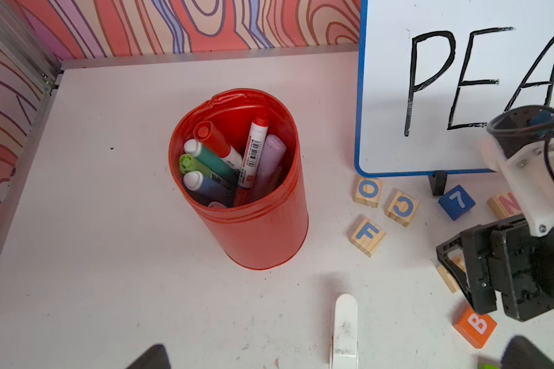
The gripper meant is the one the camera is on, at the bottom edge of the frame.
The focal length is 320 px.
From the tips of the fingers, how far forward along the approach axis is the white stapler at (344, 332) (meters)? 0.143 m
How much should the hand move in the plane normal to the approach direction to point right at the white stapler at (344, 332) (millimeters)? right by 20 mm, down by 161 mm
